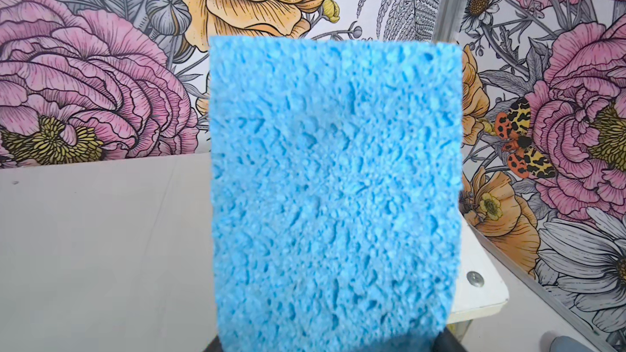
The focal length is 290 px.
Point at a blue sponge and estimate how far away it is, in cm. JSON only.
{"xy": [338, 132], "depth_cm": 7.9}
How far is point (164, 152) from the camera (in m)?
0.48
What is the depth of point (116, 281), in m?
0.21
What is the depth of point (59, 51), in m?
0.35
